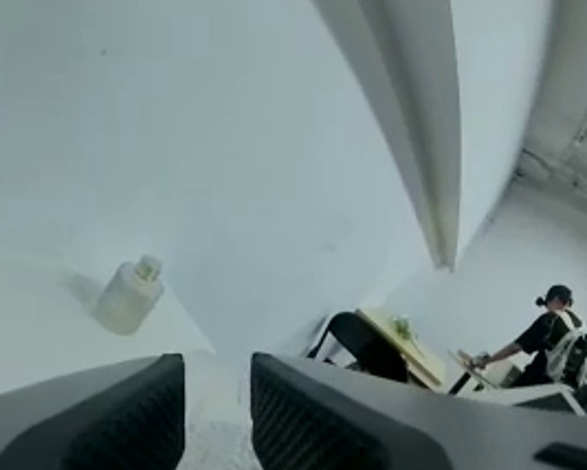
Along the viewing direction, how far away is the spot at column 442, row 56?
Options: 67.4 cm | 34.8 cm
67.4 cm

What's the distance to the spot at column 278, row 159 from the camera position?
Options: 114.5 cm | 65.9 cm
65.9 cm

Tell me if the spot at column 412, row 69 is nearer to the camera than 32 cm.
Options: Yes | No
No

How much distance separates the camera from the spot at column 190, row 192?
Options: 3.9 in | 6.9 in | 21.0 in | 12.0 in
21.0 in

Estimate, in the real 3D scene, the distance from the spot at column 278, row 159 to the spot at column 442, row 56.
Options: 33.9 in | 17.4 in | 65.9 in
17.4 in

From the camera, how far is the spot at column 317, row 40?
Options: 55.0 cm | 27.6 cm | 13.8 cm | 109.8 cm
55.0 cm

